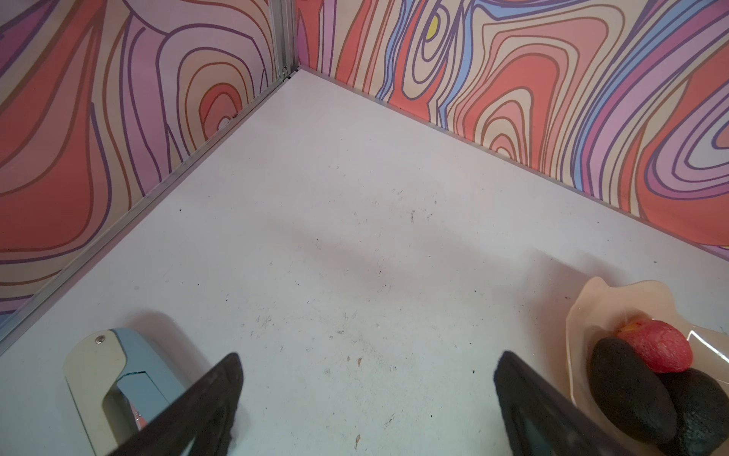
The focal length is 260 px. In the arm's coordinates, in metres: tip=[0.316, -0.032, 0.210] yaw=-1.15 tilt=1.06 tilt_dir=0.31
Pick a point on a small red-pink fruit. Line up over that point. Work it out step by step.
Small red-pink fruit: at (656, 352)
Where the gripper would land: (323, 392)
Gap right in the image ≈ 0.359 m
Gap up in the image ≈ 0.033 m
Image right, in the arm's axes = (cos(yaw), sin(yaw)) = (cos(-1.15), sin(-1.15)) = (0.408, -0.913)
Image up, in the arm's axes = (-sin(yaw), cos(yaw)) = (0.913, 0.408)
Move = gap right * image right + gap up * image up = 0.359 * (0.408, -0.913) + 0.033 * (0.913, 0.408) = (0.177, -0.314) m
Goal = tip + move = (0.316, -0.032) + (0.177, -0.314) = (0.493, -0.346) m
Distance to move = sqrt(0.177^2 + (-0.314)^2) = 0.360 m
Lined up before the move (within 0.02 m)? 0.360 >= 0.02, so no
